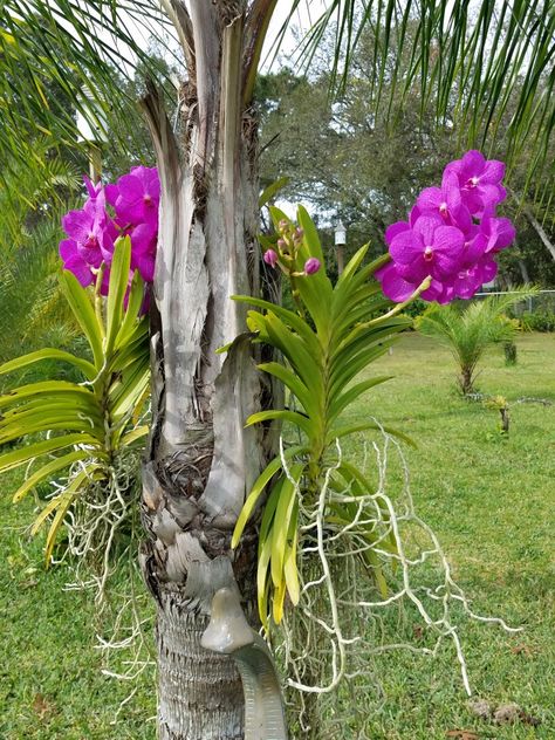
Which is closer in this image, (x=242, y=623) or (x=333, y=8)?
(x=242, y=623)

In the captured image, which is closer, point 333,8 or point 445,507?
point 333,8

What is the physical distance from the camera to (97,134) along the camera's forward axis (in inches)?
53.2

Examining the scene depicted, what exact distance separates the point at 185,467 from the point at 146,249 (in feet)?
1.06

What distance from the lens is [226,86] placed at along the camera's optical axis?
2.76ft

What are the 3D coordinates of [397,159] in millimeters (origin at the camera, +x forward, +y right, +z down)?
(17031, 2852, -4994)

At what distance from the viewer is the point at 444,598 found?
3.14 ft

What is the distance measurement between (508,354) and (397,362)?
84.3 inches

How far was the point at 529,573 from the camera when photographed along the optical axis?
331 cm

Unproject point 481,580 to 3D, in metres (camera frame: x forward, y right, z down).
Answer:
(3.23, 0.92, 0.95)

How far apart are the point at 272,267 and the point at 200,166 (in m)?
0.16

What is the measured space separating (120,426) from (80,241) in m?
0.29

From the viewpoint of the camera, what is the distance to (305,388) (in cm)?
98

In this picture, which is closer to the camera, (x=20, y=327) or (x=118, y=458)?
(x=118, y=458)

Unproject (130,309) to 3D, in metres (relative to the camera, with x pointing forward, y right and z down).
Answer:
(0.99, -0.20, -0.08)

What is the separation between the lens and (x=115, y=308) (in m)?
1.00

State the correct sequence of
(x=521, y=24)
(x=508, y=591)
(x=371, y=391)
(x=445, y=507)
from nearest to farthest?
(x=521, y=24), (x=508, y=591), (x=445, y=507), (x=371, y=391)

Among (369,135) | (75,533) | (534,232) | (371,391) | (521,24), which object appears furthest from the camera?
(534,232)

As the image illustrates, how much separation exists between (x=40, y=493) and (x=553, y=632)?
9.75 feet

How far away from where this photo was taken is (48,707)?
2367 millimetres

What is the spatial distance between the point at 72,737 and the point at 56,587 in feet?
3.79

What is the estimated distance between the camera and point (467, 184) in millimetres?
971

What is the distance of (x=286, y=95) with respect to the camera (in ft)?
53.2
